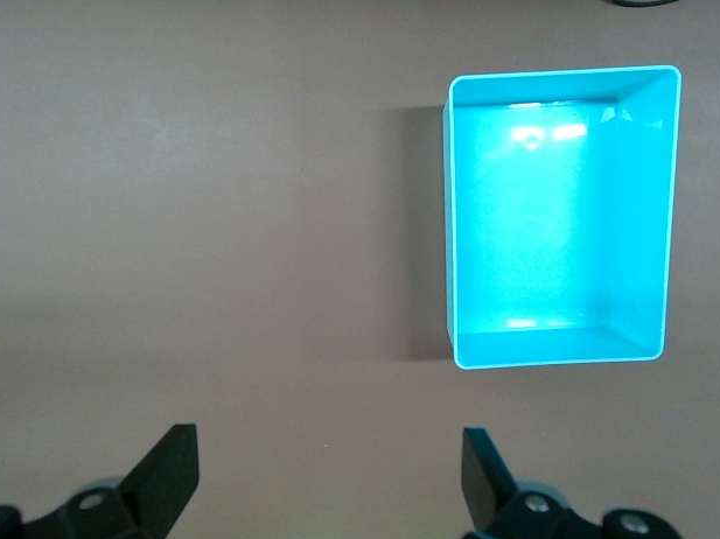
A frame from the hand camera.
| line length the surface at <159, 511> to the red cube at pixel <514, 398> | Can't see any red cube. |
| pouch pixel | Can't see any pouch. |
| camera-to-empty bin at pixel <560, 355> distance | 52.8 cm. |
